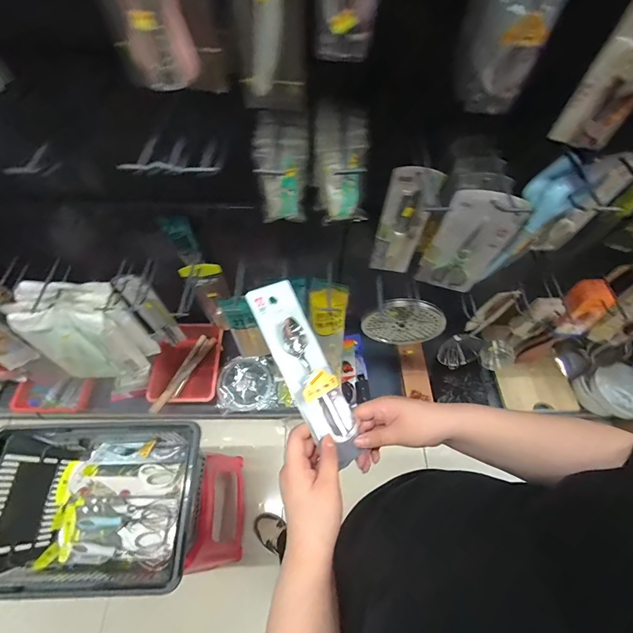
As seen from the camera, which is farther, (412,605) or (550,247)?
(550,247)

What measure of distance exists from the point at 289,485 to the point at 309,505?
0.099 feet

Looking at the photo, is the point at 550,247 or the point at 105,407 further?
the point at 105,407

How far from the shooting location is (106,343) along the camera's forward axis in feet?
2.756

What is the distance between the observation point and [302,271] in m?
1.296

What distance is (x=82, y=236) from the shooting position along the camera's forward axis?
1201mm

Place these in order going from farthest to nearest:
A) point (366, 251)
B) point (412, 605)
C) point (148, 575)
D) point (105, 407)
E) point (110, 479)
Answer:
point (105, 407)
point (366, 251)
point (110, 479)
point (148, 575)
point (412, 605)

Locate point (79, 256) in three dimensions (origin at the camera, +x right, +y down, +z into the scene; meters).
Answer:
(-0.870, -0.220, 1.220)

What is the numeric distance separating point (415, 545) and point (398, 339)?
25.51 inches

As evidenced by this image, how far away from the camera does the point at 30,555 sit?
0.780m

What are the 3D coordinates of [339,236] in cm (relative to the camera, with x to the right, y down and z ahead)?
(7.6, -26.8, 111.7)

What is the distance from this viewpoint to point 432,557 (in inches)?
13.98

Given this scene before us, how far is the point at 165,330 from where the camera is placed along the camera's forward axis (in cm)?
101.9

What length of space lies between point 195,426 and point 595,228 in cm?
101.4

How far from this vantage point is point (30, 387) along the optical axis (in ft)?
4.087

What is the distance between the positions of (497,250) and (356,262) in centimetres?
59.0

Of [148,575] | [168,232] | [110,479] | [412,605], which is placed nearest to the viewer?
[412,605]

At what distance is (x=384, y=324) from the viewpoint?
89.6 cm

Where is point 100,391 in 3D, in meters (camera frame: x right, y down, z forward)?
(-0.867, 0.303, 1.333)

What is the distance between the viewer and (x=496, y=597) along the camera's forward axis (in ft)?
1.076

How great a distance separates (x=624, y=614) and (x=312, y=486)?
29.4cm

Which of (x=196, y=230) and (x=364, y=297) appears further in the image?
(x=364, y=297)

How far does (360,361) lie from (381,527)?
1.025m
